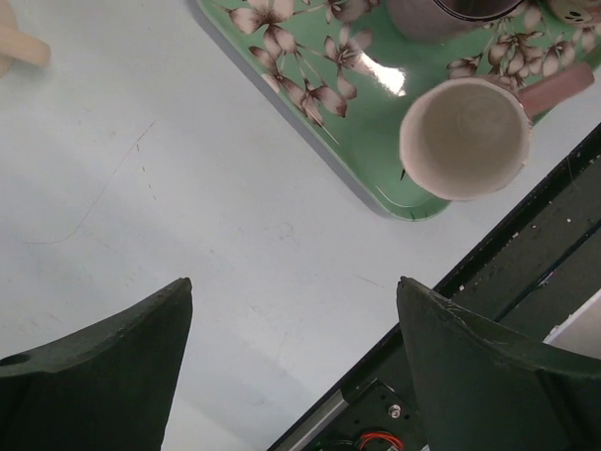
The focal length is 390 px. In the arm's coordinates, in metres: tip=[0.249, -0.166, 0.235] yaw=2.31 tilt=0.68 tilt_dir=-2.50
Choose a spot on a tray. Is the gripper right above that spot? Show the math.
Tray: pixel (336, 59)
Going straight down, the gripper lands at: (277, 212)
Gap right in the picture ≈ 0.053 m
Gap up in the picture ≈ 0.135 m
Picture right, in the arm's axes = (cos(yaw), sin(yaw)) = (cos(2.31), sin(2.31)) = (-0.674, 0.739)
Picture up, in the arm's axes = (-sin(yaw), cos(yaw)) = (-0.739, -0.674)
Move = gap right * picture right + gap up * picture up = 0.053 * (-0.674, 0.739) + 0.135 * (-0.739, -0.674) = (-0.135, -0.052) m
Goal = tip + move = (0.249, -0.166) + (-0.135, -0.052) = (0.114, -0.218) m
Distance to move = sqrt((-0.135)^2 + (-0.052)^2) = 0.145 m
Lined up (within 0.02 m)? 0.145 >= 0.02, so no
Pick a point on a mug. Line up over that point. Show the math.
Mug: pixel (424, 20)
Going straight down, the gripper lands at: (277, 212)
Gap right in the picture ≈ 0.111 m
Gap up in the picture ≈ 0.152 m
Picture right, in the arm's axes = (cos(yaw), sin(yaw)) = (cos(2.31), sin(2.31)) = (-0.674, 0.739)
Picture up, in the arm's axes = (-sin(yaw), cos(yaw)) = (-0.739, -0.674)
Move = gap right * picture right + gap up * picture up = 0.111 * (-0.674, 0.739) + 0.152 * (-0.739, -0.674) = (-0.187, -0.020) m
Goal = tip + move = (0.249, -0.166) + (-0.187, -0.020) = (0.062, -0.186) m
Distance to move = sqrt((-0.187)^2 + (-0.020)^2) = 0.188 m
Already lined up (within 0.02 m)? 0.188 >= 0.02, so no
